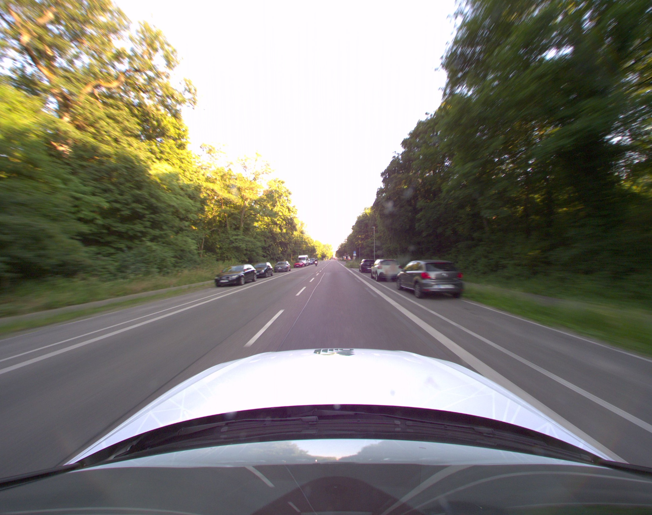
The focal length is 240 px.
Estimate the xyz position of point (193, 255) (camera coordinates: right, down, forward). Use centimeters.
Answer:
(-1295, -1, 2299)

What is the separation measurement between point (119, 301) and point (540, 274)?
20.3 metres

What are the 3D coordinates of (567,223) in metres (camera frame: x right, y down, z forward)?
(11.33, -1.54, 11.65)

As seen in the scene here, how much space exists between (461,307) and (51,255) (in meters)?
17.2

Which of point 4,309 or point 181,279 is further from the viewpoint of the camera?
point 181,279

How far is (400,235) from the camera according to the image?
26.1m

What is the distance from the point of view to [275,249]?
55322 mm

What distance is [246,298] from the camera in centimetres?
997

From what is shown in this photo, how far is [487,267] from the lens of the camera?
605 inches

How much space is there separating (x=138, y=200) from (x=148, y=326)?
57.5 ft

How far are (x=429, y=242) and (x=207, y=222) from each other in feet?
114

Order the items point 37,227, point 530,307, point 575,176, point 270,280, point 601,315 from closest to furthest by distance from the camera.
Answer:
point 601,315
point 530,307
point 37,227
point 575,176
point 270,280

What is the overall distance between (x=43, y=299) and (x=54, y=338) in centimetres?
749

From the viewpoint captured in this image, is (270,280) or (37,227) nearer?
(37,227)

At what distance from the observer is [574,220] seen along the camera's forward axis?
37.1ft

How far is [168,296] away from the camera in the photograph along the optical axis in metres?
12.7

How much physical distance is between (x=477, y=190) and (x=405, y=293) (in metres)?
6.79

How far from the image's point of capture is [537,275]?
12.5 metres

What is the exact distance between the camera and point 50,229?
10907 millimetres

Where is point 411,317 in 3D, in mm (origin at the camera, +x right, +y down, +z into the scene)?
(2068, 1544, 6219)

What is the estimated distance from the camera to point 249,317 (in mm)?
6545

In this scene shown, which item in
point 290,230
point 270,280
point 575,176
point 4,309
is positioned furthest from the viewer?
point 290,230

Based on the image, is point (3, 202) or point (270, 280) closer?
point (3, 202)
